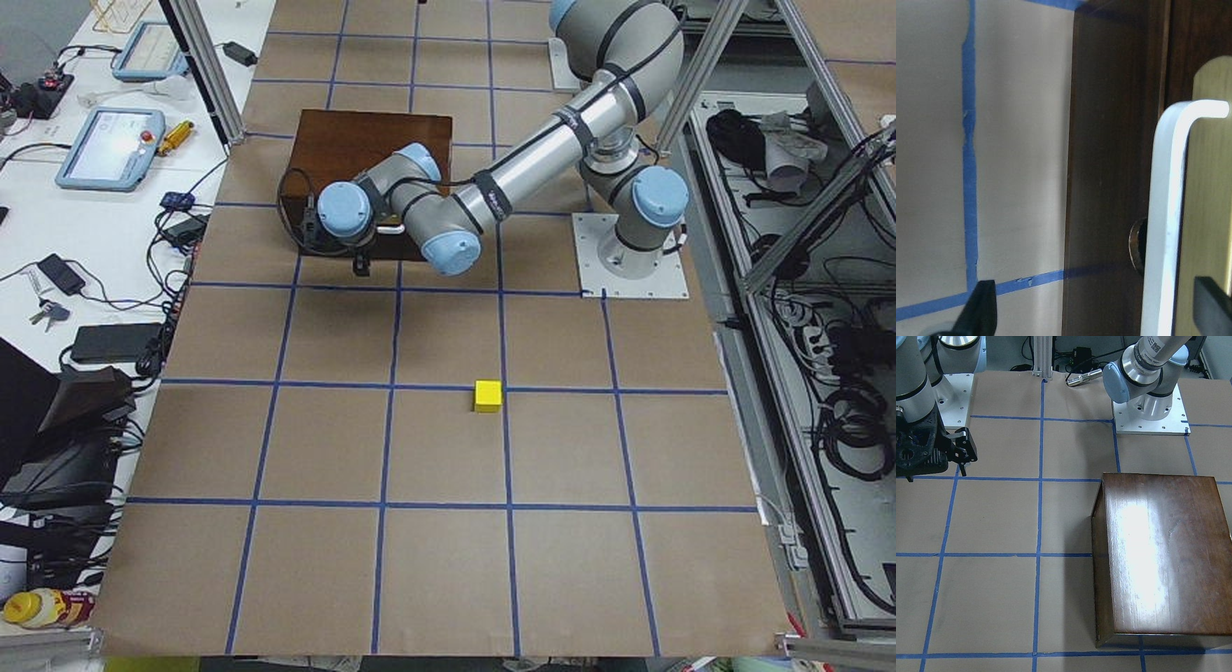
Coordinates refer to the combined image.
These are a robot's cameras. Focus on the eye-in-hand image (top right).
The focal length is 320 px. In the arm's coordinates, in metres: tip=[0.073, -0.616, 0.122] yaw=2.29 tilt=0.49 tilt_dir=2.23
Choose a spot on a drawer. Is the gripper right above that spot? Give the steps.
Drawer: pixel (1111, 175)
Going straight down, the gripper lands at: (1011, 221)
Offset right in the image ≈ 0.058 m
Offset up in the image ≈ 0.042 m
Image right, in the arm's axes = (cos(yaw), sin(yaw)) = (cos(2.29), sin(2.29)) = (-0.659, 0.752)
Image up, in the arm's axes = (-sin(yaw), cos(yaw)) = (-0.752, -0.659)
Move = offset right * image right + offset up * image up = 0.058 * (-0.659, 0.752) + 0.042 * (-0.752, -0.659) = (-0.070, 0.016) m
Target = tip + move = (0.073, -0.616) + (-0.070, 0.016) = (0.003, -0.600) m
Length of the move = sqrt((-0.070)^2 + 0.016^2) = 0.072 m
Lined up (within 0.02 m)? 0.072 >= 0.02, so no
